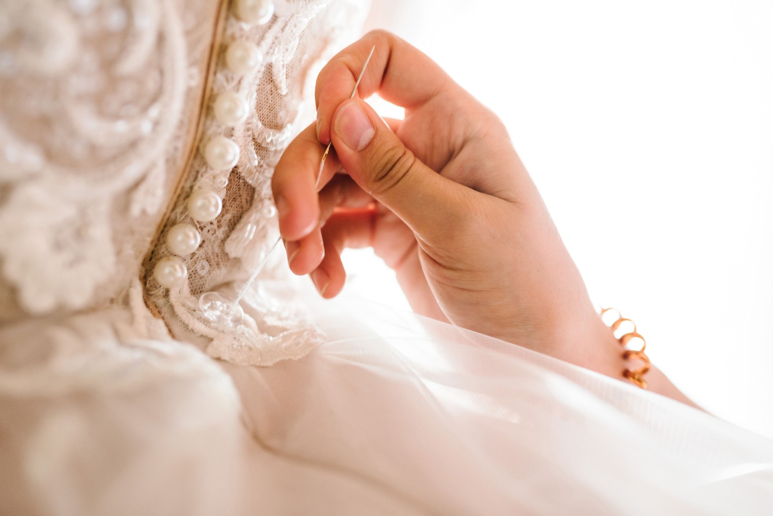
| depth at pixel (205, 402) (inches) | 4 |
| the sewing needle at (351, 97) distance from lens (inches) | 6 |
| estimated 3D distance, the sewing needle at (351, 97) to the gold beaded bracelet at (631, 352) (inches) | 5 |
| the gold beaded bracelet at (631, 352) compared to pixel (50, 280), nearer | pixel (50, 280) |
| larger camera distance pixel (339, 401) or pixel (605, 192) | pixel (605, 192) |
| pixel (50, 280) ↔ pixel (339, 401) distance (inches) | 2 |
